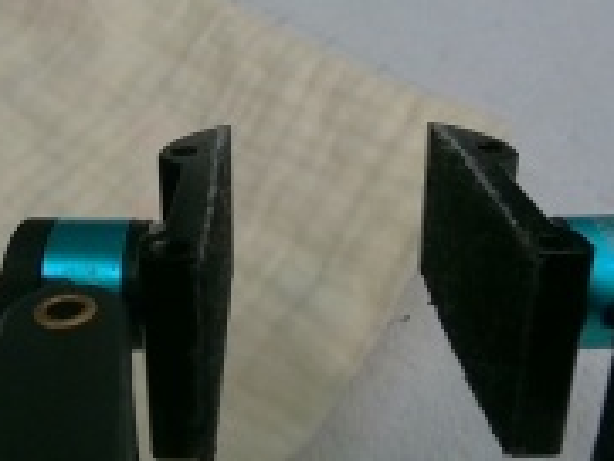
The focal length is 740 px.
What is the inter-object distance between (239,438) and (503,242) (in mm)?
90

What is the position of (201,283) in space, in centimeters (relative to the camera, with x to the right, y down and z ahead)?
(-1.1, 0.5, 7.4)

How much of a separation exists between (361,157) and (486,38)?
2.37 inches

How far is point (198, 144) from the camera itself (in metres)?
0.096

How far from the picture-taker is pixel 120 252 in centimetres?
7.9

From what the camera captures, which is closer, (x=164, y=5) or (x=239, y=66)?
(x=239, y=66)

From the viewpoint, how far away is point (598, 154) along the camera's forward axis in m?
0.192

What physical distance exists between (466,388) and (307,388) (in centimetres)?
3.3

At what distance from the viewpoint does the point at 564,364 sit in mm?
77

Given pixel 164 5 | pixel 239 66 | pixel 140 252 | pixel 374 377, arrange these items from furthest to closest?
pixel 164 5 > pixel 239 66 > pixel 374 377 > pixel 140 252

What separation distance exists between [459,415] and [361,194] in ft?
0.196

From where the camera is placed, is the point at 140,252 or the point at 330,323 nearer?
the point at 140,252

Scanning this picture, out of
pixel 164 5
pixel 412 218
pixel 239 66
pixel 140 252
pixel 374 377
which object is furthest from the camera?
pixel 164 5

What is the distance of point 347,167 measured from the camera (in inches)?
7.63

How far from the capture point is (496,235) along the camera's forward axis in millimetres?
82

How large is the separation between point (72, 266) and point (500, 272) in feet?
0.151

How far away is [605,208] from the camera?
0.182 m

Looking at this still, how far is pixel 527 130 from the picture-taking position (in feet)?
0.650

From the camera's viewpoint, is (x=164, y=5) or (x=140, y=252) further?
(x=164, y=5)

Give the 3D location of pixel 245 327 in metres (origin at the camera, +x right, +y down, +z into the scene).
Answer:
(-0.014, 0.021, 0.168)

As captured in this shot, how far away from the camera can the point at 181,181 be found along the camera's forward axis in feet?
0.283

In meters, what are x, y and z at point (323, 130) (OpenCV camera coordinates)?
(0.004, -0.028, 0.202)

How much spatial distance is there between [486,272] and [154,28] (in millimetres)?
179
